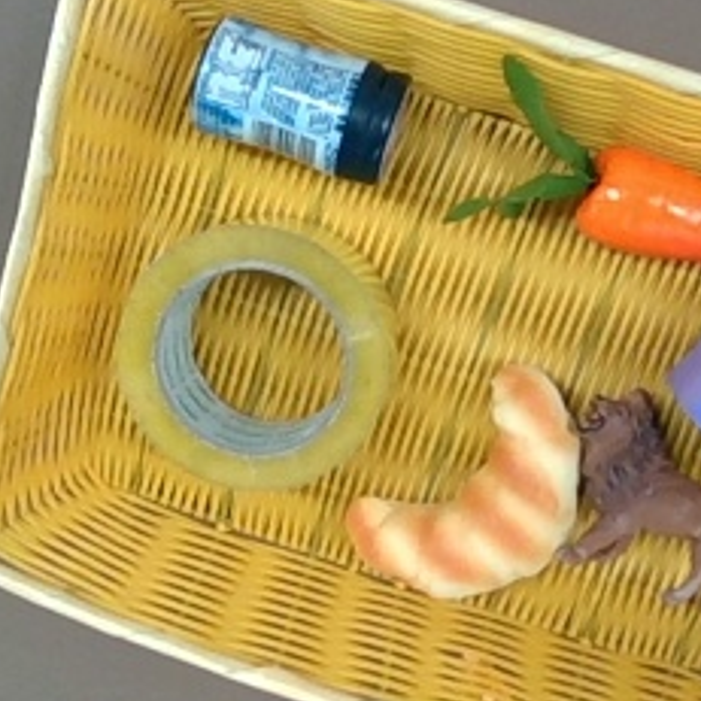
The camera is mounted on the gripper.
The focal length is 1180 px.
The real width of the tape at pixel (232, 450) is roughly 11.3 centimeters.
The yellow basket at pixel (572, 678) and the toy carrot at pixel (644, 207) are 21.6 centimeters apart.
